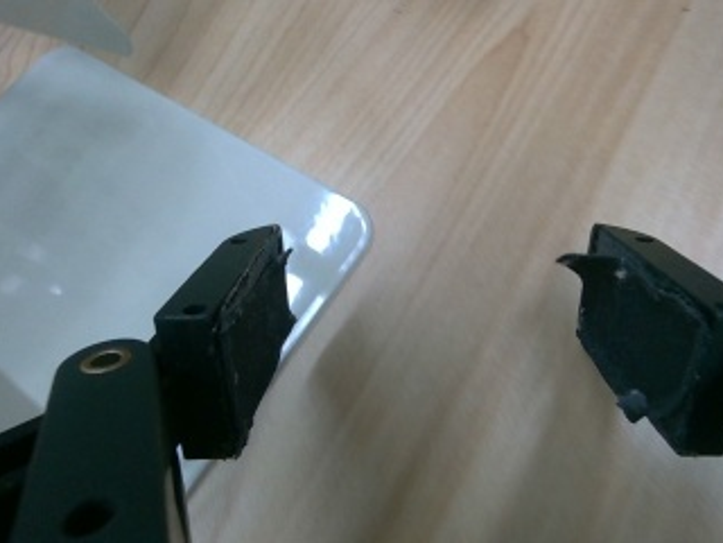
**How far from the camera would you say the surface at 484,252 is, in mm?**
Around 117mm.

**need distance the surface at 572,220 to the surface at 443,186
[mm]**
Around 33mm.

**distance from camera to the surface at 292,510, in mm?**
Around 105mm.

**How far back from the lens is the surface at 443,186, in mm?**
Around 126mm.

**Taking depth into account, what's the distance between the surface at 292,510 and the surface at 48,254, in mm?**
Around 96mm.

**Depth estimate for the surface at 631,148, please. [mm]**
Around 120mm.

